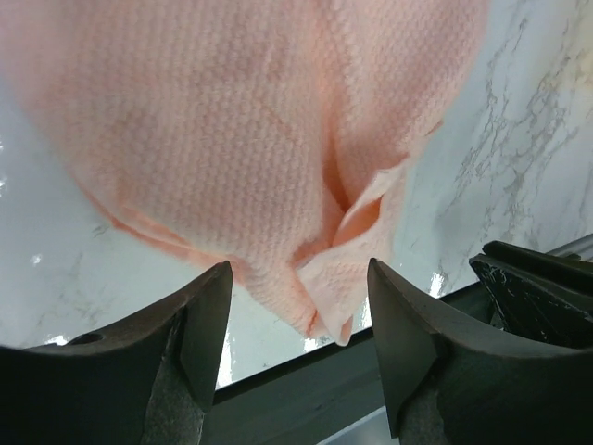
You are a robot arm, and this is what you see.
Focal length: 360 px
Relative to the camera, pixel (574, 225) sits at a depth of 0.484 m.
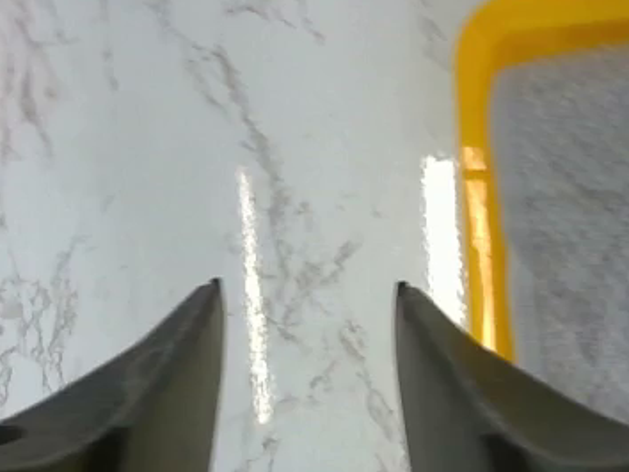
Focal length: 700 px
Relative to the camera, pixel (533, 61) sits at a depth of 0.190 m.
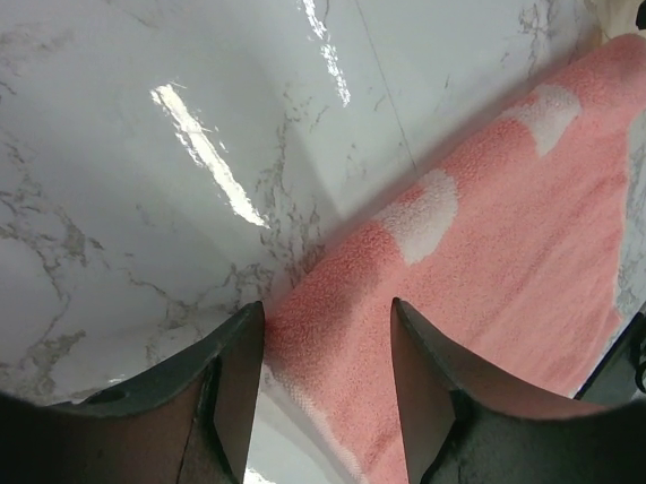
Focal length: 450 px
Relative to the camera, pixel (162, 34) sits at a depth of 0.114 m.
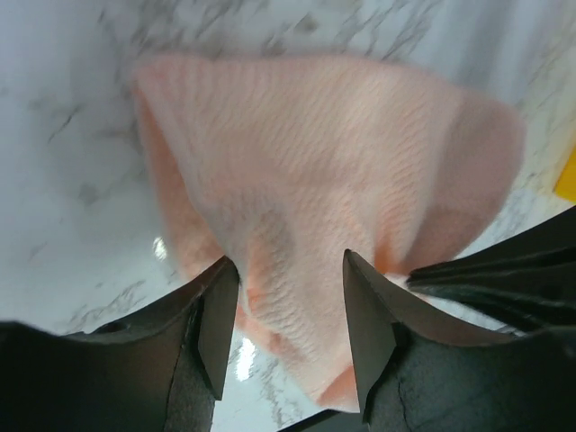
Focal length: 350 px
Relative to the camera, pixel (493, 304) sits at a depth of 0.193 m.
